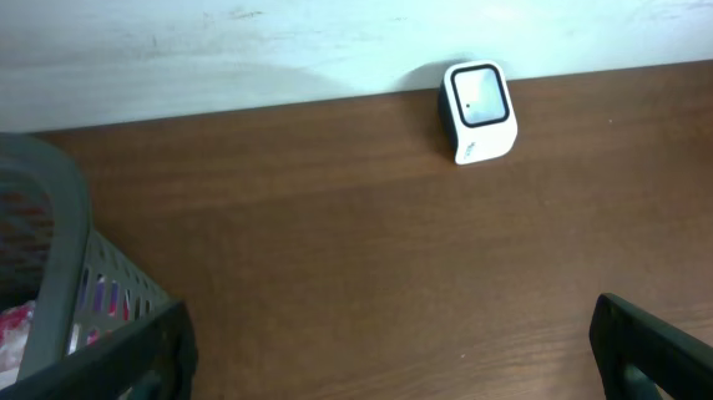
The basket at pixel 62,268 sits 21.5 centimeters from the gripper's fingertips.
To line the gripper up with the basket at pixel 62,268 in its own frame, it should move 17.8 centimeters left and 6.7 centimeters down.
